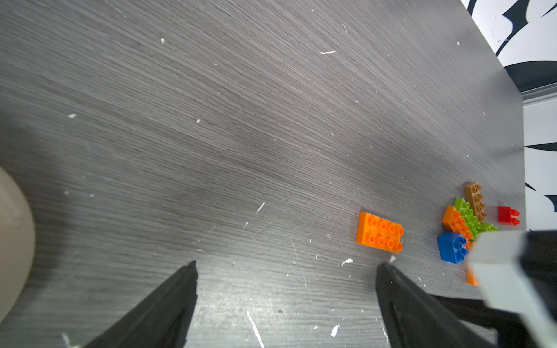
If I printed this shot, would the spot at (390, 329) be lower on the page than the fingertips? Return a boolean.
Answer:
True.
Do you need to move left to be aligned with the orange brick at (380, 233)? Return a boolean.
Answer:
false
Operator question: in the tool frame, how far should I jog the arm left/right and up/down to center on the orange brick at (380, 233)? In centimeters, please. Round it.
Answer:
11 centimeters right, 7 centimeters down.
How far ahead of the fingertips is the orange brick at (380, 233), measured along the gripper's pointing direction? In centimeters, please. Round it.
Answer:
Roughly 10 centimeters.
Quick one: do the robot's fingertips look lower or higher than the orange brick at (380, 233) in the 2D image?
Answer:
Lower.
